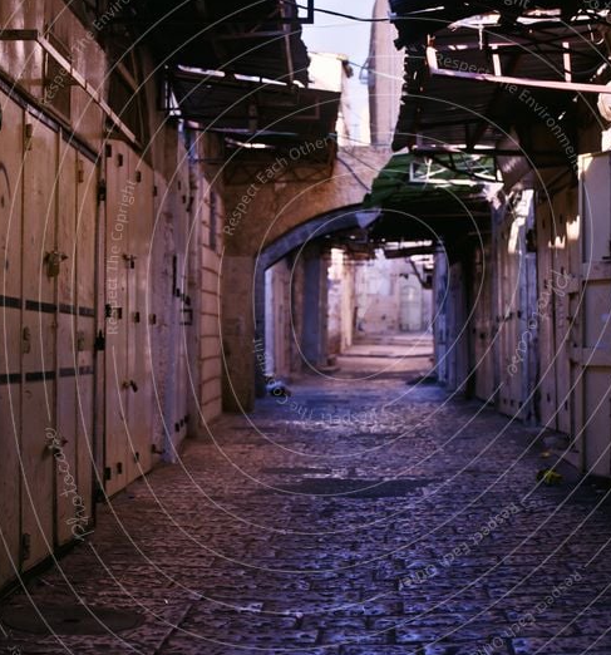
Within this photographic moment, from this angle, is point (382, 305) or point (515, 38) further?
point (382, 305)

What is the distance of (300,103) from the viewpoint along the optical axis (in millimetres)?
13984

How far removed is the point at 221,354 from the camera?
17.7 m

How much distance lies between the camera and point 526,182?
13957mm

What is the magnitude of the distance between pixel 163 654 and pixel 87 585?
1483mm

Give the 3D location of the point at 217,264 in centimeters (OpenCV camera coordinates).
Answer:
(-145, -105, 1684)

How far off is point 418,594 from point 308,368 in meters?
24.4

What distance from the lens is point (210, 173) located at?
1571cm

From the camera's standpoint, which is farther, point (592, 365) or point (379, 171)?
point (379, 171)

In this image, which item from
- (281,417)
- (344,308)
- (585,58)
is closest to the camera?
(585,58)

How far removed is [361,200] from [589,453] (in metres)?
10.6

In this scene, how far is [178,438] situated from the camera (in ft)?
41.4

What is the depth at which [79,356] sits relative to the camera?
7.50 metres

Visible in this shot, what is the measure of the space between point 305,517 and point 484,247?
13.0 meters

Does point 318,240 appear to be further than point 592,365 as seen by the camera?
Yes

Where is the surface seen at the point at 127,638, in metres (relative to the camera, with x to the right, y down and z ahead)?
(-0.85, 1.48, 4.88)

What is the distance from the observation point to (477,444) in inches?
505

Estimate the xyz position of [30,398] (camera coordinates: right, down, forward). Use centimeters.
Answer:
(-166, 43, 621)

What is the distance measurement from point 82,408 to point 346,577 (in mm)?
2581

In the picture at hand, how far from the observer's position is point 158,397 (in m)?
11.1

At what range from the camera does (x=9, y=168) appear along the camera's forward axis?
5.71 metres

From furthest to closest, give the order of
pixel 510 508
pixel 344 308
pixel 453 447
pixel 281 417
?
pixel 344 308, pixel 281 417, pixel 453 447, pixel 510 508

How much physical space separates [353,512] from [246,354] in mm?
10112
